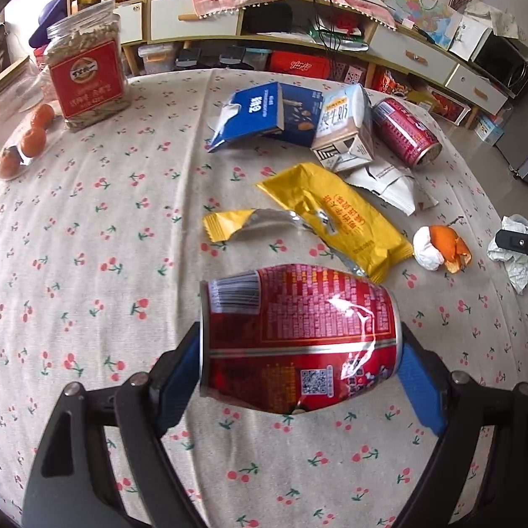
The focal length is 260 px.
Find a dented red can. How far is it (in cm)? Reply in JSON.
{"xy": [301, 337], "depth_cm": 9.0}
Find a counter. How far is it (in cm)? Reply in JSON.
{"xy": [99, 254], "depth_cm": 14.5}
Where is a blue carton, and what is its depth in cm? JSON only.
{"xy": [263, 116], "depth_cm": 18.8}
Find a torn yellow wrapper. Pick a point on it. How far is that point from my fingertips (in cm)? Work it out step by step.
Where the fingertips would meet: at (297, 325), depth ≈ 13.1 cm
Torn yellow wrapper: at (342, 221), depth ≈ 19.9 cm
Ahead = object depth - fingertip depth = 19.9 - 13.1 = 6.8 cm
Right of the fingertips ≈ 3.5 cm
Down from the fingertips ≈ -6.4 cm
Total distance = sqrt(ahead^2 + right^2 + down^2) = sqrt(6.8^2 + 3.5^2 + (-6.4)^2) = 10.0 cm
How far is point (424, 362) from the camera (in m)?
0.08
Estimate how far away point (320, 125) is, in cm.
22.4
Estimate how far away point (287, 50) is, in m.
0.85
